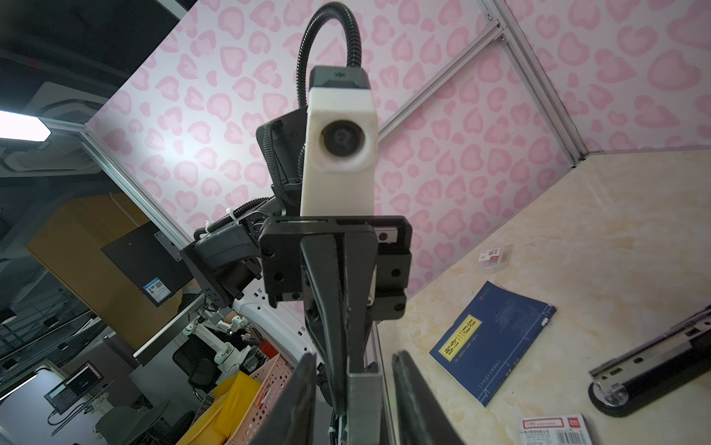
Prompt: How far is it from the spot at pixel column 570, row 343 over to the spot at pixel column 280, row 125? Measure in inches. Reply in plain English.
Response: From the spot at pixel column 570, row 343 to the spot at pixel column 280, row 125 it is 18.0 in.

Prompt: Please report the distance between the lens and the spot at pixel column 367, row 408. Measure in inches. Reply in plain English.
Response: The spot at pixel column 367, row 408 is at a depth of 3.6 in.

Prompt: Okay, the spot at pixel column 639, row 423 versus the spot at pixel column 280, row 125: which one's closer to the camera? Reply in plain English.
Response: Of the spot at pixel column 639, row 423 and the spot at pixel column 280, row 125, nearest the camera position is the spot at pixel column 280, row 125.

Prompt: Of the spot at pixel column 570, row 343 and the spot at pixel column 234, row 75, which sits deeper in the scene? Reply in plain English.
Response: Given the spot at pixel column 570, row 343 and the spot at pixel column 234, row 75, the farther one from the lens is the spot at pixel column 234, row 75.

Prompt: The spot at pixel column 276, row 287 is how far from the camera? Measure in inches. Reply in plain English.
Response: The distance between the lens and the spot at pixel column 276, row 287 is 6.5 in.

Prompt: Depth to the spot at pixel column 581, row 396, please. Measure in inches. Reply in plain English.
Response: The photo places the spot at pixel column 581, row 396 at a depth of 11.8 in.

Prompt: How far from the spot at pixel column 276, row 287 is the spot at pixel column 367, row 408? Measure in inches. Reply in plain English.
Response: The spot at pixel column 276, row 287 lies at a distance from the spot at pixel column 367, row 408 of about 3.8 in.

